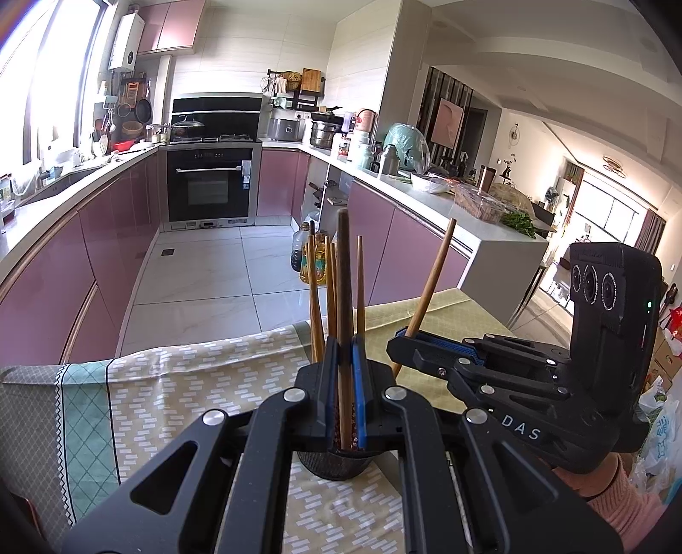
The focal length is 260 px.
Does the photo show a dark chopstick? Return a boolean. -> True
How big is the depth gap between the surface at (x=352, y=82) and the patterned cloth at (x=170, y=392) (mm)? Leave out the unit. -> 1516
